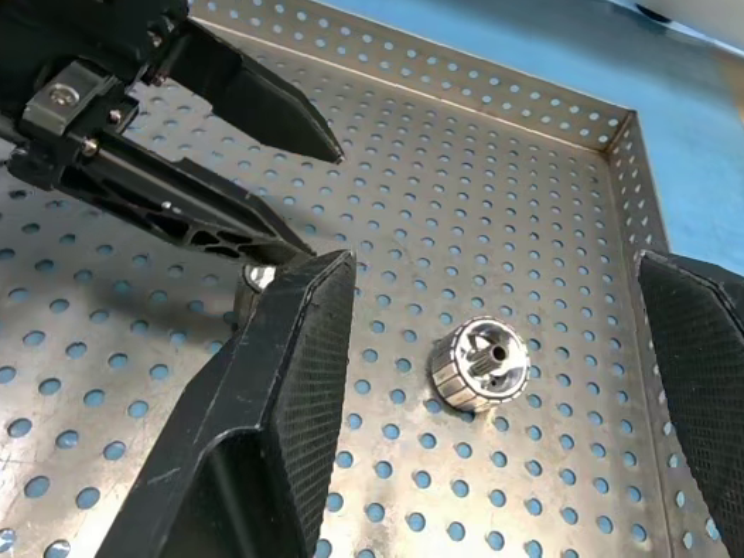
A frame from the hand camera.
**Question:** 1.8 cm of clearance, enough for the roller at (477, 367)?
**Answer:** Nope.

